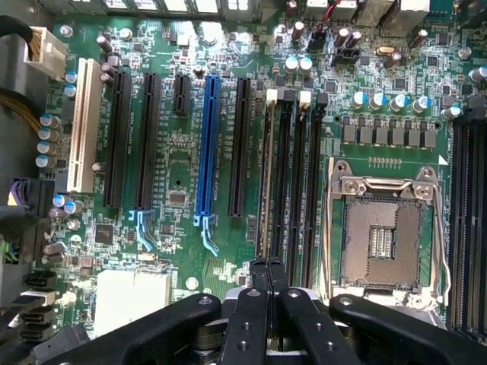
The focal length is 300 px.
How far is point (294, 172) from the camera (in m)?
0.195
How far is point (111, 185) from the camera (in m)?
0.192
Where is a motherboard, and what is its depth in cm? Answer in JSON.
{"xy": [211, 146], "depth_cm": 19.2}
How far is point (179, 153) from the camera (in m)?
0.201
